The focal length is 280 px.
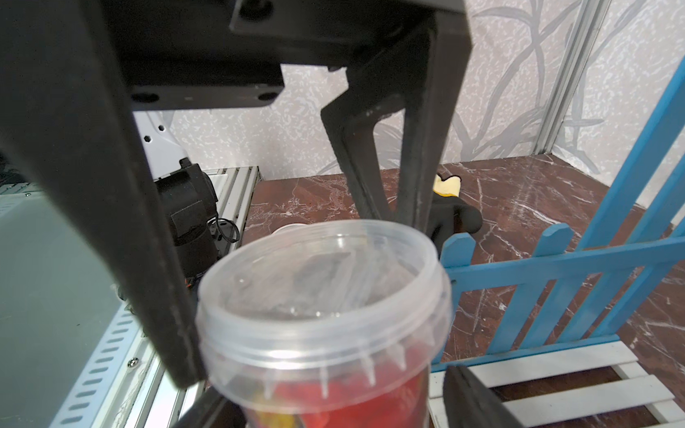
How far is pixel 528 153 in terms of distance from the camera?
728 millimetres

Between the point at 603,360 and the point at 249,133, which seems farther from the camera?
the point at 249,133

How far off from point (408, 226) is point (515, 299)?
186 millimetres

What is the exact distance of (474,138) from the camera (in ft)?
2.283

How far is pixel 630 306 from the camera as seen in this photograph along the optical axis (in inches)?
10.02

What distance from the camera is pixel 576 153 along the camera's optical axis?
63.9 centimetres

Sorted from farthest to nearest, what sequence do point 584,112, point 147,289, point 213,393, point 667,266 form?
1. point 584,112
2. point 667,266
3. point 213,393
4. point 147,289

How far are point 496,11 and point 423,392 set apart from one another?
2.335 ft

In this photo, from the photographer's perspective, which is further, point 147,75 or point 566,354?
point 566,354

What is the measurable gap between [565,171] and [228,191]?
72.5cm

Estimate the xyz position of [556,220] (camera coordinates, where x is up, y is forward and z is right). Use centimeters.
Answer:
(-1.0, 46.4, 36.3)

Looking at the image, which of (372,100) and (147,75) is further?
(372,100)

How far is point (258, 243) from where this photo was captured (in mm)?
96

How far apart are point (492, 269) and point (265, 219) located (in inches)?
15.42

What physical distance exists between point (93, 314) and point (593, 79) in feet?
3.135

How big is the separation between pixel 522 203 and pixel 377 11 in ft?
1.776

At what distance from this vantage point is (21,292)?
37.8cm

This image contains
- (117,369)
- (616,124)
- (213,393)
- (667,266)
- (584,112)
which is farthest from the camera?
(584,112)

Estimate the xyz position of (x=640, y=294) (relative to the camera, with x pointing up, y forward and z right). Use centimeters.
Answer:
(-6.8, 24.5, 26.9)

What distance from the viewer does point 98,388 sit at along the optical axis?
0.279 meters

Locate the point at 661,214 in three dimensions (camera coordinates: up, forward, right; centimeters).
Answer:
(0.0, 19.2, 22.4)

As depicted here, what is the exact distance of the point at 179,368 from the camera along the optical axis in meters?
0.062

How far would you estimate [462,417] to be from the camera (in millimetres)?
82
